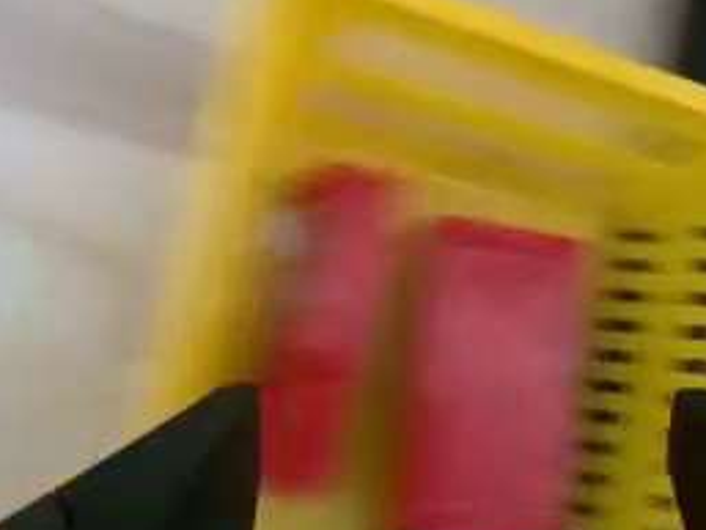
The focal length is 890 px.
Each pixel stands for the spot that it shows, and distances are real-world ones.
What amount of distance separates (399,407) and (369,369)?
0.011 meters

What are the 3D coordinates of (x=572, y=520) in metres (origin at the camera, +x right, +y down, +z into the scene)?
(0.050, 0.059, 0.201)

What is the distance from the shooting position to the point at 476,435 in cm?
17.1

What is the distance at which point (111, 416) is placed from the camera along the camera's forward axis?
18.6cm

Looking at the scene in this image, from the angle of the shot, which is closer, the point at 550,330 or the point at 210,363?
the point at 210,363

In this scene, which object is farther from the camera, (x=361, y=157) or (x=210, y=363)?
(x=361, y=157)

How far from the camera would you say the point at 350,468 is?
7.61 inches

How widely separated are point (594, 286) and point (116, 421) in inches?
4.45

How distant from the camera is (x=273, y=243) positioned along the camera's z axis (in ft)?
0.547

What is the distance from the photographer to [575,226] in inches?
8.34

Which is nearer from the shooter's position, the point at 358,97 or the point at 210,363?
the point at 210,363

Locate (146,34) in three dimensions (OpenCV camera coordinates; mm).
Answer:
(-43, -49, 190)

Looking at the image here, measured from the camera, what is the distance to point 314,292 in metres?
0.156

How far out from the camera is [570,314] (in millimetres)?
180

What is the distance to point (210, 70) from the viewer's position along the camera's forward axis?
19.4 centimetres

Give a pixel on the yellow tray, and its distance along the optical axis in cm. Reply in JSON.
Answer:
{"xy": [688, 267], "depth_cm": 19.0}

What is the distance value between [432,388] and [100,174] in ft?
0.267

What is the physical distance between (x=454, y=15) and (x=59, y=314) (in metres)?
0.099
